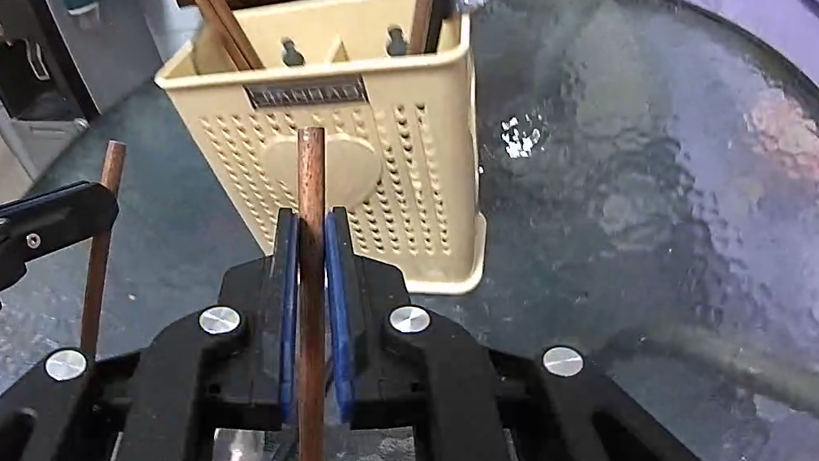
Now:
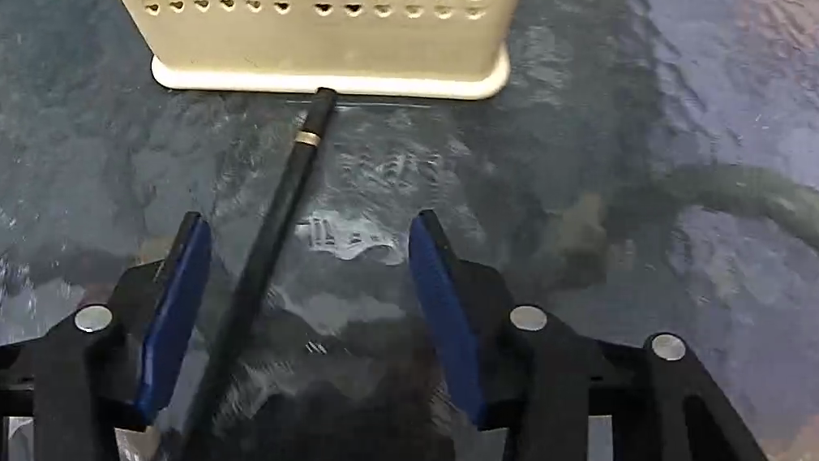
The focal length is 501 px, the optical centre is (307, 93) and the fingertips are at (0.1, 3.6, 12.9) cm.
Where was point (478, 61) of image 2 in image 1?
[458, 272]
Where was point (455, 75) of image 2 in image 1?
[446, 280]
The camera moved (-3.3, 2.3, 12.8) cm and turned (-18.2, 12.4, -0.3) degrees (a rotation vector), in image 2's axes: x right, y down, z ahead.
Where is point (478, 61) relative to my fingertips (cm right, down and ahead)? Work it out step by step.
In image 1: (458, 272)
Lens distortion: large, but it mostly cancels out here
With the camera's turn undone = (458, 272) rotated by (18.2, -12.4, 0.3) degrees = (339, 102)
Disparity in x = 339 − 478 = -139 px
Pixels from centre = 339 − 307 = 32 px
Depth = (focal length × move right − pixels from centre × move ahead) ÷ disparity = (501 × (-3.3) − 32 × 12.8) ÷ (-139) = (-1653.3 − 409.6) ÷ (-139) = -2062.9 ÷ (-139) = 14.8 cm
Right of the camera ≈ 5.3 cm
Down from the camera ≈ -1.0 cm
Offset = (right, down, depth) − fingertips = (5.3, -1.0, 14.8) − (0.1, 3.6, 12.9) = (5.2, -4.6, 1.9) cm
Would closing now pinch that exact spot? no
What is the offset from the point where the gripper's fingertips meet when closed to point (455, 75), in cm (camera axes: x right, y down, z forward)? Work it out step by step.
In image 1: (446, 280)
Lens distortion: too large to triangulate
Estimated depth ≈ 16.3 cm
Right of the camera ≈ 5.0 cm
Down from the camera ≈ -0.6 cm
Offset = (right, down, depth) − fingertips = (5.0, -0.6, 16.3) − (0.1, 3.6, 12.9) = (4.9, -4.2, 3.4) cm
Would closing now pinch that exact spot? no
